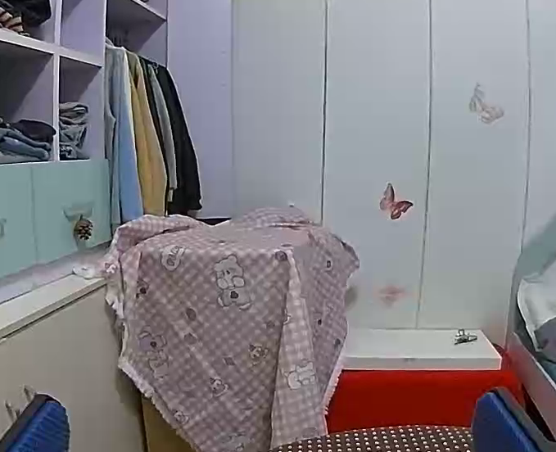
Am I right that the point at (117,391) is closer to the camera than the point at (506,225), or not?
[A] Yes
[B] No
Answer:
[A]
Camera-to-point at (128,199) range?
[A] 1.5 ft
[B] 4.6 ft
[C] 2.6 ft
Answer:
[B]
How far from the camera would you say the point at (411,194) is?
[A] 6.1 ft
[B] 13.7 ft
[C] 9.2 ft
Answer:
[A]
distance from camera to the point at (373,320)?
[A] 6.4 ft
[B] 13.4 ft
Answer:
[A]
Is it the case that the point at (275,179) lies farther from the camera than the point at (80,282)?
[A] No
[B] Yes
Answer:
[B]
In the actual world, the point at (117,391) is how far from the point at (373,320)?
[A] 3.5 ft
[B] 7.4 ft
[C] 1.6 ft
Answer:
[A]
